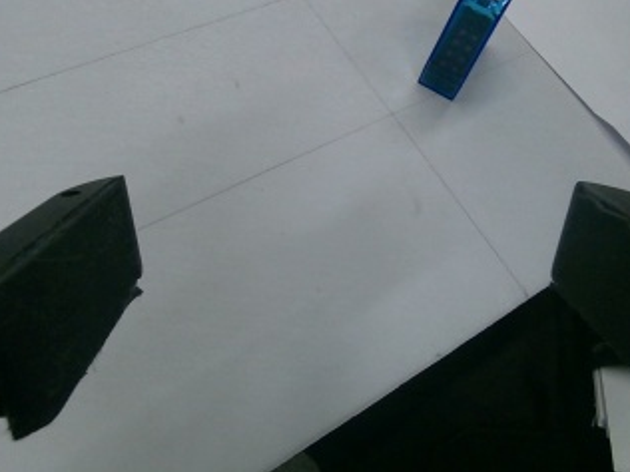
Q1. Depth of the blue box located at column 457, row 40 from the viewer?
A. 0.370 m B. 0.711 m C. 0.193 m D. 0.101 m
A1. C

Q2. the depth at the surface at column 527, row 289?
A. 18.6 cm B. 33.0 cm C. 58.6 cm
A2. A

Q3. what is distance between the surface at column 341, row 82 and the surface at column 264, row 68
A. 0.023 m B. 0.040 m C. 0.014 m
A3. B

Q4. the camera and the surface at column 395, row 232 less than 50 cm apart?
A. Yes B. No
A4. A

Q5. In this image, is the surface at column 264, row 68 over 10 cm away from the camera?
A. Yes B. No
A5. A

